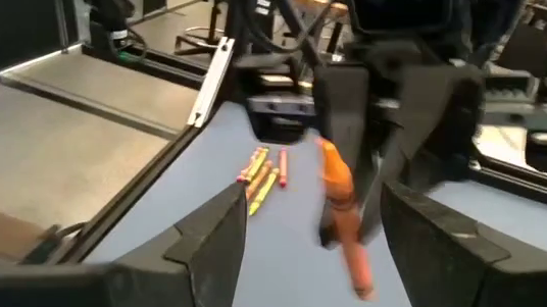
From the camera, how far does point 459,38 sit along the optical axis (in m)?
0.153

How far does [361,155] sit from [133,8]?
23.94 inches

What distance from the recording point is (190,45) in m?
2.820

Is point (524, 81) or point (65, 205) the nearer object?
point (524, 81)

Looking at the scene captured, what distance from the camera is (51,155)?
4.807ft

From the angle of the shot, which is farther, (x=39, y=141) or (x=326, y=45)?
(x=326, y=45)

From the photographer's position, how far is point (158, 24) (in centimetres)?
314.4

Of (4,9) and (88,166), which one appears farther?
(4,9)

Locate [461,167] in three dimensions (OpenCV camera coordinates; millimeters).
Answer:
(85, 6, 147)

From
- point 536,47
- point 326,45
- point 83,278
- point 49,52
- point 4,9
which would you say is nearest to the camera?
point 83,278

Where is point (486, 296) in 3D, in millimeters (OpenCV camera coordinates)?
(38, 26, 59)

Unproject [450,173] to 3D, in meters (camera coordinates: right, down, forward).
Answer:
(0.081, 0.009, 0.149)

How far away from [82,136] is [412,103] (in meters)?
1.768

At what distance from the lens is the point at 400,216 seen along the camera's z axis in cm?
9.0

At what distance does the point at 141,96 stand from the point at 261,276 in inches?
76.14

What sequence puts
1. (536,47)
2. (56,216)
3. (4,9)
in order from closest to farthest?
(56,216), (4,9), (536,47)

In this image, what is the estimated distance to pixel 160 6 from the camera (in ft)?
10.775

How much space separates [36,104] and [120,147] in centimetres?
56.2

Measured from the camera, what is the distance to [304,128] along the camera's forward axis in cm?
20.6

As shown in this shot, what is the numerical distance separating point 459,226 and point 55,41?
263.7 centimetres

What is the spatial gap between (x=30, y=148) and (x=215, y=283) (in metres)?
1.753

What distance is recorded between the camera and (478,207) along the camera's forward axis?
483 millimetres

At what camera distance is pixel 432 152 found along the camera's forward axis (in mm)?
141
